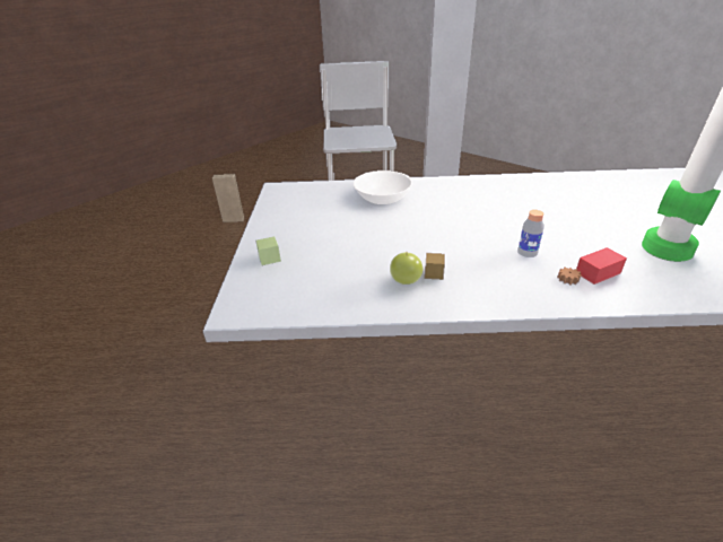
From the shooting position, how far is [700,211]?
0.79 m

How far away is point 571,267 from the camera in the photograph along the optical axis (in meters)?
0.83

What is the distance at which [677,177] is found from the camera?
3.886ft

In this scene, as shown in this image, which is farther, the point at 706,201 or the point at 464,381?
the point at 464,381

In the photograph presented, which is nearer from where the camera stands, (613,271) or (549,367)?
(613,271)

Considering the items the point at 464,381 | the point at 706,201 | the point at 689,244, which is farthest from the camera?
the point at 464,381

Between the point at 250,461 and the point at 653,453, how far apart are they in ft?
4.33

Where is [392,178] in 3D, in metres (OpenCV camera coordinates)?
(0.085, -0.252, 1.168)

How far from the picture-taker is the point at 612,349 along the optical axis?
5.792 feet

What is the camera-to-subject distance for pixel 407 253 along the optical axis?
0.80 metres

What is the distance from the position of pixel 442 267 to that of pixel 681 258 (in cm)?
48.4

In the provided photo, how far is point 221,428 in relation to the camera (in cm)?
151.8

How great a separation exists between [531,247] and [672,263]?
0.910 feet

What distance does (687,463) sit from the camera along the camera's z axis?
1.36 m

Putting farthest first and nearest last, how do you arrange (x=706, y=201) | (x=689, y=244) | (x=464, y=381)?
(x=464, y=381) → (x=689, y=244) → (x=706, y=201)

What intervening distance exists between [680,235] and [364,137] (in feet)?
6.78

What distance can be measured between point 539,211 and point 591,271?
0.494 ft

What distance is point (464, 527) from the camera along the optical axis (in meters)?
1.23

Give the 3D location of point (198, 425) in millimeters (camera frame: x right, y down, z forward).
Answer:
(-586, 554, 1533)

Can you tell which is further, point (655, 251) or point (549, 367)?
point (549, 367)

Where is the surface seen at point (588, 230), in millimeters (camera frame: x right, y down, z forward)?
(514, -91, 968)

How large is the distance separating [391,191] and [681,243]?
2.157ft

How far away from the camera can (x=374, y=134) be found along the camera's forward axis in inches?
106.00
